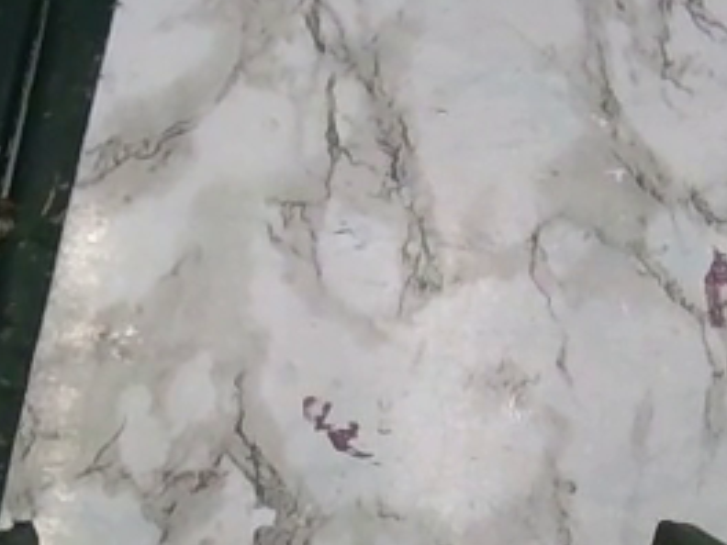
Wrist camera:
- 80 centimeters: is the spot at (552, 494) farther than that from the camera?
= no
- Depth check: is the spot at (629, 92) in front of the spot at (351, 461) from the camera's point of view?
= no
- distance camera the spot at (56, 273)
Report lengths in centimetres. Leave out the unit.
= 33.1
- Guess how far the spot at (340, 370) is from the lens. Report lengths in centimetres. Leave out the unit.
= 32.4
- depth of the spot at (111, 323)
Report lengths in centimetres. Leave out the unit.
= 32.5
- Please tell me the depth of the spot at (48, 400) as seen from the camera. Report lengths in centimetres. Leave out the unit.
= 31.2
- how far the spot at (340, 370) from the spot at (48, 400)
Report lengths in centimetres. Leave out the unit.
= 8.5
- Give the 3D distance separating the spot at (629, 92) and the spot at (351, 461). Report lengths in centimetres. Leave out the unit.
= 16.7
